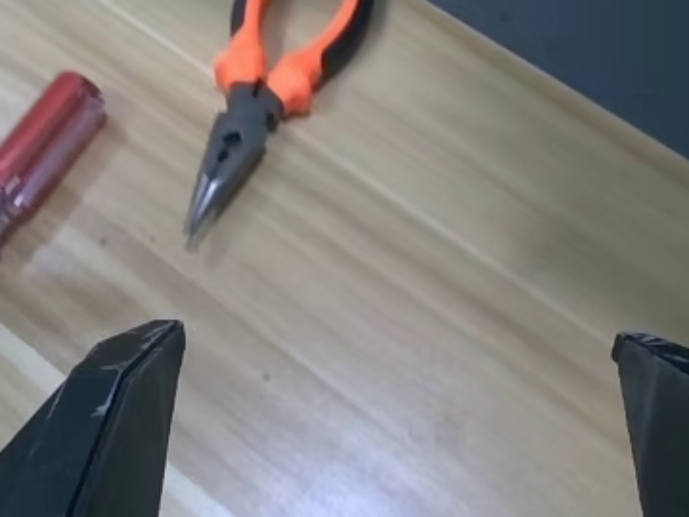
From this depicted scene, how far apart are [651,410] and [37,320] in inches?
9.09

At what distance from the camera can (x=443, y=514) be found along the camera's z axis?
0.25 metres

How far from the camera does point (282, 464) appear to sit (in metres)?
0.26

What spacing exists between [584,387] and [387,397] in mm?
74

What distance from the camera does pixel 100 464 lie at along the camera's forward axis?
0.09 m

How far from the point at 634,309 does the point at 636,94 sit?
94 mm

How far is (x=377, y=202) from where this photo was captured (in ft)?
1.03

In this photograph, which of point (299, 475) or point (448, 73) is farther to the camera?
point (448, 73)

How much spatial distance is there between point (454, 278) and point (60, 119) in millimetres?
170

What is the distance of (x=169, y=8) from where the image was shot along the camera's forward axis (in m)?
0.36

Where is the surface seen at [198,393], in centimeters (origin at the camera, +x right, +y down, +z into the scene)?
(-5.3, 4.9, 26.9)

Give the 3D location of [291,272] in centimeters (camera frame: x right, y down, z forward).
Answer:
(-2.1, 0.6, 29.5)

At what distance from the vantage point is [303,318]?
0.938 feet

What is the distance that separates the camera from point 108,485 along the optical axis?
8.7cm

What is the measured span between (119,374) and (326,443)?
172 mm

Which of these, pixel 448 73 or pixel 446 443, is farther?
pixel 448 73

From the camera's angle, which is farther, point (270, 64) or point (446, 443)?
point (270, 64)

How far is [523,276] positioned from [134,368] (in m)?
0.22

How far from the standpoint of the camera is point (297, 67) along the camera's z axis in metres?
0.33

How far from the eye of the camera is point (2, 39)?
344 millimetres

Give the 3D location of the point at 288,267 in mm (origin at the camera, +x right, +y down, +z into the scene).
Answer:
(-22, 4, 296)
